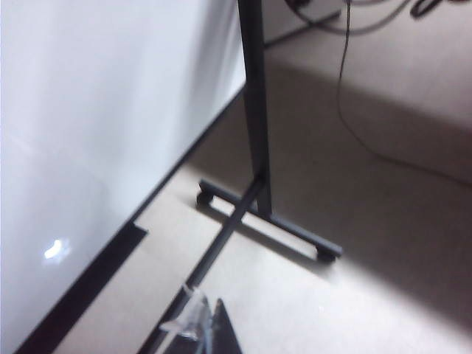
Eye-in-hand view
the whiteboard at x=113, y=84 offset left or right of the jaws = 0.12 meters left
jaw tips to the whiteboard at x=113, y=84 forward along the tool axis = 0.28 meters
